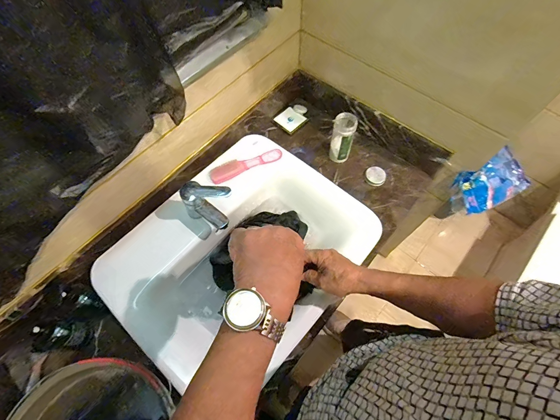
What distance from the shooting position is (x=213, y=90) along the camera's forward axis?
805 mm

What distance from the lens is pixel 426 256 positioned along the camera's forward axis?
148.6cm

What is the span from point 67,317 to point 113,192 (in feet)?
1.021

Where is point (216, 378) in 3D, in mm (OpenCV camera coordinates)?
(-56, 149, 264)

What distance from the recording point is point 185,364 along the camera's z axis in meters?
0.609

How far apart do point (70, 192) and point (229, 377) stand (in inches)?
16.95

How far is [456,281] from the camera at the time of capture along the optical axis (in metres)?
0.472

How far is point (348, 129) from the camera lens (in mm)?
780

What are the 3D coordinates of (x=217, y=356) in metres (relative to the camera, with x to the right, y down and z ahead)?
(-0.058, 0.137, 0.277)

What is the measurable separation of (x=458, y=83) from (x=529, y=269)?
108.9 centimetres

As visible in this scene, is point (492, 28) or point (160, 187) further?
point (160, 187)

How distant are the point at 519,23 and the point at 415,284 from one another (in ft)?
1.770

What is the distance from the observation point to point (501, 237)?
144.1cm

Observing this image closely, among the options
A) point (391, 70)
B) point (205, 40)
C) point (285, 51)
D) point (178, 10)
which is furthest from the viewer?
point (285, 51)

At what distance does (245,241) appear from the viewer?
0.349 m

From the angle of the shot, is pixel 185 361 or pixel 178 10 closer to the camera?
pixel 178 10

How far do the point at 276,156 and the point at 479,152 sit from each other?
0.502 metres

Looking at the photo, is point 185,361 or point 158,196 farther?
point 158,196

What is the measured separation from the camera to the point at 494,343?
28.1 cm

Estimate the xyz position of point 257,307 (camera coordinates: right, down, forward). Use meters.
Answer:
(-0.021, 0.095, 0.290)

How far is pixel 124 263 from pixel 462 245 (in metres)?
1.502

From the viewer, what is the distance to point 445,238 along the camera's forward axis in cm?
150.3

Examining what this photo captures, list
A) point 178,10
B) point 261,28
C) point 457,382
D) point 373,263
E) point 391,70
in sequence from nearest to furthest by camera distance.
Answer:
point 457,382 → point 178,10 → point 261,28 → point 391,70 → point 373,263
